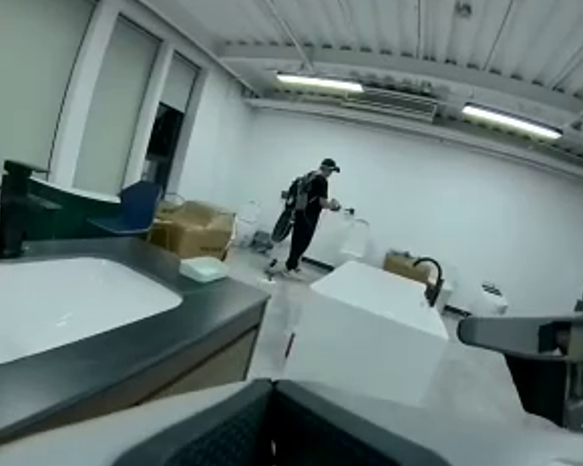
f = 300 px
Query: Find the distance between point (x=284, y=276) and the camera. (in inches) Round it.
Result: 153
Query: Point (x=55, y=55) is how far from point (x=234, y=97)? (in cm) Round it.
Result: 305
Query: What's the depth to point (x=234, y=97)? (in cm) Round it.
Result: 493
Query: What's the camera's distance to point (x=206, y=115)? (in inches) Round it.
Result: 174
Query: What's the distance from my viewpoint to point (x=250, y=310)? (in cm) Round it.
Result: 61
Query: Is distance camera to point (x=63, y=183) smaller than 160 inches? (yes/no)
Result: yes
